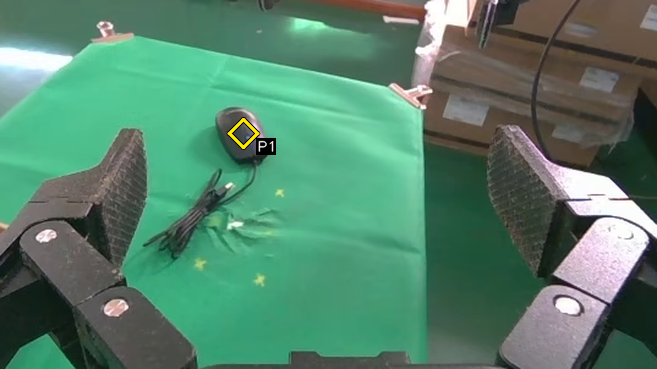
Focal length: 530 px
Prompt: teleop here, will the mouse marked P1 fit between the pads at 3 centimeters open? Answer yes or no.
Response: No

